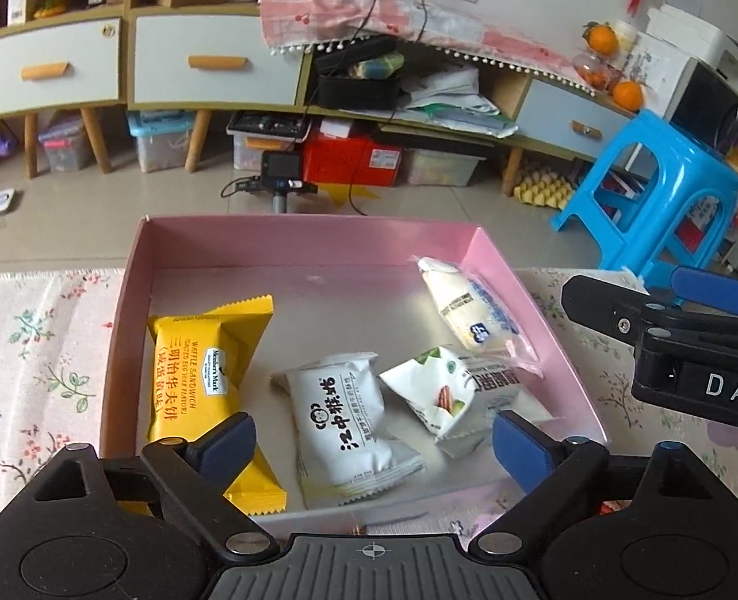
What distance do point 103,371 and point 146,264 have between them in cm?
7.3

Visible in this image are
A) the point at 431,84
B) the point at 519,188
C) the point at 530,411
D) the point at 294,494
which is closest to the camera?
the point at 294,494

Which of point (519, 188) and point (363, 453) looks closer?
point (363, 453)

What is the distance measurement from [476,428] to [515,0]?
50.59 inches

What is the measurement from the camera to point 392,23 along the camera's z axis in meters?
0.78

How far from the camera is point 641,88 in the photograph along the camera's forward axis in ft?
3.43

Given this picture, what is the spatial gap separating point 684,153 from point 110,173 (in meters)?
1.36

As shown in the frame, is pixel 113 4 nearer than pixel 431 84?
Yes

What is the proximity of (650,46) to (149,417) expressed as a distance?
1561mm

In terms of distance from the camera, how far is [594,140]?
1069mm

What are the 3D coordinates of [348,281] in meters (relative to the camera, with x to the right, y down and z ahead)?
(-0.015, -0.013, 0.310)

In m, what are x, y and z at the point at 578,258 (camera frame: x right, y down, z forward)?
(0.576, -0.117, 1.079)

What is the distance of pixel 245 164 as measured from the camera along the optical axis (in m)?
0.98

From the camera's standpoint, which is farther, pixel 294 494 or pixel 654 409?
pixel 654 409

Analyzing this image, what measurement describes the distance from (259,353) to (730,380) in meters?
0.23

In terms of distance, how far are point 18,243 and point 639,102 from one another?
5.551ft

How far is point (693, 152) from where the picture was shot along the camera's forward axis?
72.6 centimetres

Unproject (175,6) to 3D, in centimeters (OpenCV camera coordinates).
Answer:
(-38.1, -57.8, 63.5)

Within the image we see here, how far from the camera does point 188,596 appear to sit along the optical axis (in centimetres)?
4.4

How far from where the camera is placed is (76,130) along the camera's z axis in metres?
0.78

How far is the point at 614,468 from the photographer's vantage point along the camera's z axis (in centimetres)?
7.8

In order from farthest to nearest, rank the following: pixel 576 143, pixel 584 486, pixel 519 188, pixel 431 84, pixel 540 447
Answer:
pixel 519 188 → pixel 576 143 → pixel 431 84 → pixel 540 447 → pixel 584 486

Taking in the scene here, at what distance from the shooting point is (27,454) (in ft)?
0.55
